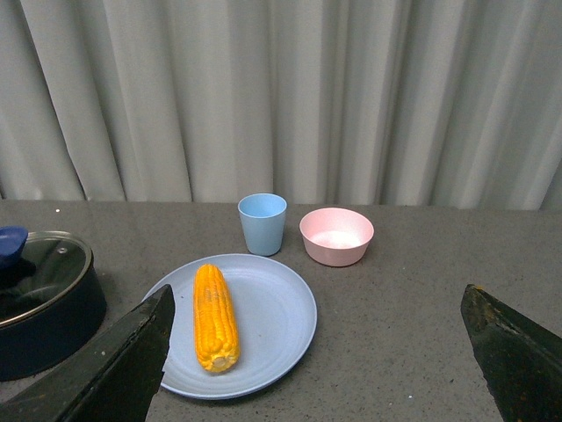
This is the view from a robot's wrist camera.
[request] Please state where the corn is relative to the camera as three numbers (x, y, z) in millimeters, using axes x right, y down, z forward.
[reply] (-67, 138, 366)
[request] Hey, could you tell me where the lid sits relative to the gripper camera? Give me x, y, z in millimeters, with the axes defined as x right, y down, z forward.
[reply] (-302, 60, 464)
